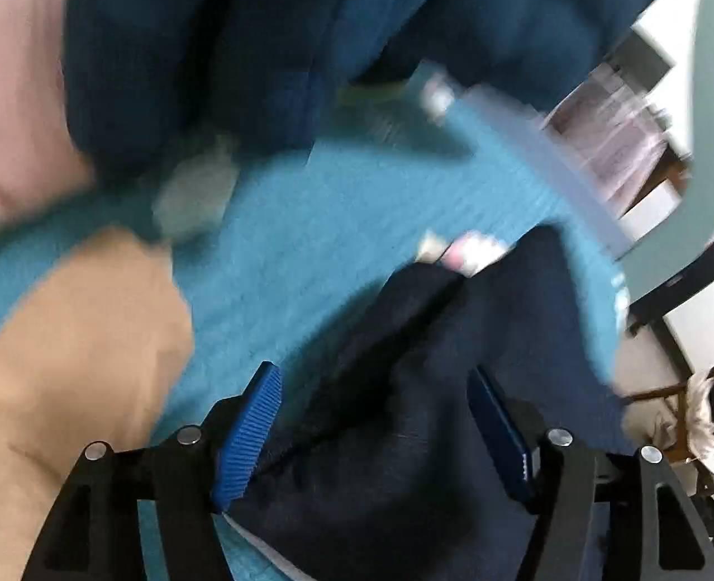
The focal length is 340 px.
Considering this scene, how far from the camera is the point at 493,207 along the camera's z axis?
441 millimetres

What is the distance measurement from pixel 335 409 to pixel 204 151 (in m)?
0.263

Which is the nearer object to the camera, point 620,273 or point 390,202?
point 390,202

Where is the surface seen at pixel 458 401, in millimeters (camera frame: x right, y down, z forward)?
(48, 54, 155)

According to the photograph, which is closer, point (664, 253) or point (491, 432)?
point (491, 432)

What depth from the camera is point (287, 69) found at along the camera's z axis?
4.53 inches

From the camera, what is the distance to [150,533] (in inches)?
5.37

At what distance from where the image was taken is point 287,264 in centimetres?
26.8

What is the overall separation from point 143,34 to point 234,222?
191 millimetres

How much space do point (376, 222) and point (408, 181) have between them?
0.309ft

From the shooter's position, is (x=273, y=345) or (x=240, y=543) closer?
(x=240, y=543)

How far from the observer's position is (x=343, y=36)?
0.369 feet

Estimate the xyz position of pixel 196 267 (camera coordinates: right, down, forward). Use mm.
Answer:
(-119, -17, 234)

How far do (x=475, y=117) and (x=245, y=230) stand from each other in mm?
556

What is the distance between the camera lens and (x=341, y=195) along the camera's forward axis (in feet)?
1.085

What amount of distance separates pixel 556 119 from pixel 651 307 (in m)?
1.450

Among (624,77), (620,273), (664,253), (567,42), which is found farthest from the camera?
(624,77)

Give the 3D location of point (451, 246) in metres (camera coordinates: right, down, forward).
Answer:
(0.101, -0.047, 0.356)

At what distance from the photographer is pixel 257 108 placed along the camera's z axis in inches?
5.15

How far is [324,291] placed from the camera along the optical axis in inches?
10.64

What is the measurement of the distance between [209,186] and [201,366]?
158 millimetres

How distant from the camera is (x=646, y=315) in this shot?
4.471ft

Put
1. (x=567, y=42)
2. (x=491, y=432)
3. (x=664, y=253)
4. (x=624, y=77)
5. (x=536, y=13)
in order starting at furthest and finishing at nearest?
(x=624, y=77)
(x=664, y=253)
(x=567, y=42)
(x=536, y=13)
(x=491, y=432)
